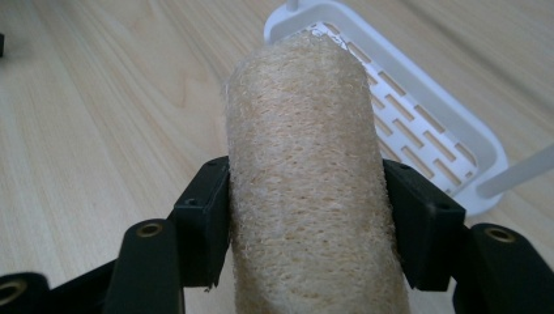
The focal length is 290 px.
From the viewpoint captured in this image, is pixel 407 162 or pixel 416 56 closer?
pixel 407 162

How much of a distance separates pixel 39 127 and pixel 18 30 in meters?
0.09

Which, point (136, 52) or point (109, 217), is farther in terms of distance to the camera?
point (136, 52)

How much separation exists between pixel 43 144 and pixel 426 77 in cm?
22.4

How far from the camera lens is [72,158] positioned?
0.16 meters

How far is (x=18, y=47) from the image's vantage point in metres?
0.19

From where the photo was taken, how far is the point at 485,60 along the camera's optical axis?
19.2 cm

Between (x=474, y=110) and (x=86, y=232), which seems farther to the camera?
(x=474, y=110)

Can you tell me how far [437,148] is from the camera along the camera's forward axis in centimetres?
16.0

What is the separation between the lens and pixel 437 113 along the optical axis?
166mm

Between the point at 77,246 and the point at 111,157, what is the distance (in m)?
0.05

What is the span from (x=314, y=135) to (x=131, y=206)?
122 mm

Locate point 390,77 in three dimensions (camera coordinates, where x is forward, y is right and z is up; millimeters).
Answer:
(182, 73, 51)

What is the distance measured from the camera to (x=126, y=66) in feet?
0.61

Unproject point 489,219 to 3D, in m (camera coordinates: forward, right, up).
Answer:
(0.145, 0.109, -0.032)

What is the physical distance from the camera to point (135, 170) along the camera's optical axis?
15.4 centimetres

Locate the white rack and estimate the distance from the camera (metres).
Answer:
(420, 110), 0.171 metres

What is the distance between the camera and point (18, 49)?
19.4 cm
